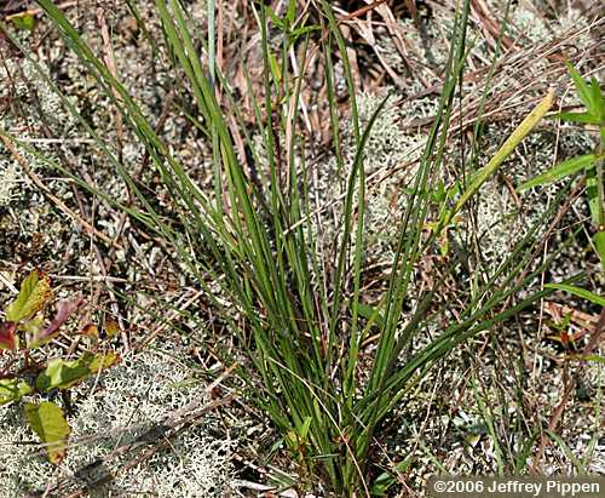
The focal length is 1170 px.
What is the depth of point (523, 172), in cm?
72.8
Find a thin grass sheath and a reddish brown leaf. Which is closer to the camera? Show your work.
Thin grass sheath: at (501, 155), depth: about 52.0 cm
Reddish brown leaf: at (57, 321), depth: about 59.4 cm
Comparison: 52.0 < 59.4
Answer: thin grass sheath
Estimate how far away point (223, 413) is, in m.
0.662
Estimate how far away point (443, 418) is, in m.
0.670
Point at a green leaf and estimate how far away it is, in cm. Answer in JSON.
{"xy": [73, 370], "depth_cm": 61.9}
